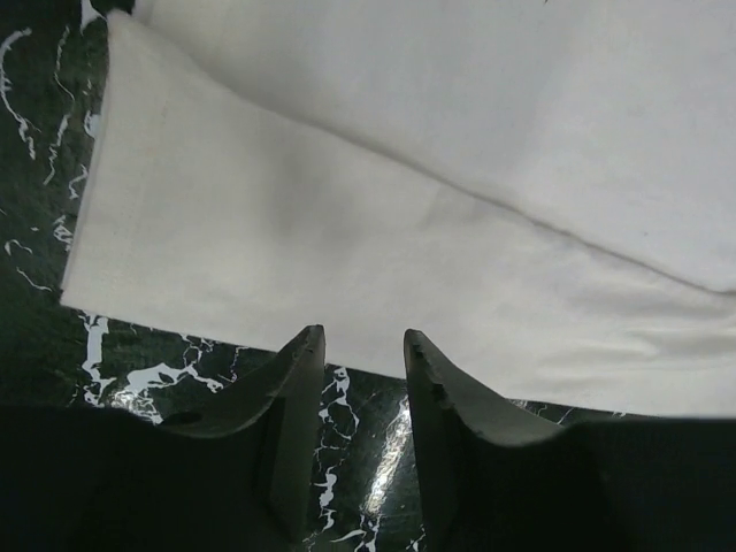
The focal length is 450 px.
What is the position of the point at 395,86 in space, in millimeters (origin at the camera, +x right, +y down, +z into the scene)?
(10, -75, 173)

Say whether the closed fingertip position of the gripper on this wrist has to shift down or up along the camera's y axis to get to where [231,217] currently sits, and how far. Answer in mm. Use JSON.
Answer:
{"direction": "up", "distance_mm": 44}

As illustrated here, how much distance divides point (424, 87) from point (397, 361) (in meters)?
0.129

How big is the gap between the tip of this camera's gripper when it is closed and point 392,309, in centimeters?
6.5

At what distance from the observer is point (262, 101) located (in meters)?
0.163

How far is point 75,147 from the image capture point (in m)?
0.156

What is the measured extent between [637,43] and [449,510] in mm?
210

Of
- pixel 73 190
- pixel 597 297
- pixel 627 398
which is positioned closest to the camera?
pixel 73 190

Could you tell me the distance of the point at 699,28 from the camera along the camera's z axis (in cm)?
19.3

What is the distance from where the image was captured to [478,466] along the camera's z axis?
0.161 ft

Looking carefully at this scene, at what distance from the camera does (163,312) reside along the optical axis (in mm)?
183

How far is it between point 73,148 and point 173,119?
0.121ft

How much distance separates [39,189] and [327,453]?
0.625 ft

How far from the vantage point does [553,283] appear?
23.1 centimetres

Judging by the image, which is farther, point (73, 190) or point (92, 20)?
point (73, 190)

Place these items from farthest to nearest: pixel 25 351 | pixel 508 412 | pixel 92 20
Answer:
pixel 25 351
pixel 92 20
pixel 508 412

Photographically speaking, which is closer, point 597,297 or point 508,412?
point 508,412

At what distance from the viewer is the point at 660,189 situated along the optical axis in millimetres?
228

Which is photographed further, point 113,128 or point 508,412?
point 113,128

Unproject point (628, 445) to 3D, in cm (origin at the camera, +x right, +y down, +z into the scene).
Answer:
(1.9, 1.2, 3.3)

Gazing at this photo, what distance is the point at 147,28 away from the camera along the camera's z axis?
0.145 m

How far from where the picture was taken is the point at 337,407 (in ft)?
0.799

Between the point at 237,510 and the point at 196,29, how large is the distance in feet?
0.493

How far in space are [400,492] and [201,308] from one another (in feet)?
0.618

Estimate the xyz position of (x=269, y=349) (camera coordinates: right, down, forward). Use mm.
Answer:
(-46, 32, 208)

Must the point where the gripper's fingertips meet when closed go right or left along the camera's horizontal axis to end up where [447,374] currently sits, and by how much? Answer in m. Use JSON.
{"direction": "right", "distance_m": 0.019}

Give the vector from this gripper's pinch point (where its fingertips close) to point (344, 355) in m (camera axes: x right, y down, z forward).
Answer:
(-0.010, 0.018, 0.070)
